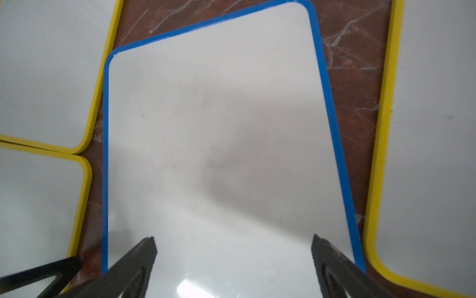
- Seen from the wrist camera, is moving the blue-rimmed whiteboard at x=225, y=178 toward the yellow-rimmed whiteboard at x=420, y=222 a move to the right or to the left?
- Right
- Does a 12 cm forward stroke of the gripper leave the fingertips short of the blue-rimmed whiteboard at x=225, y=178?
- Nope
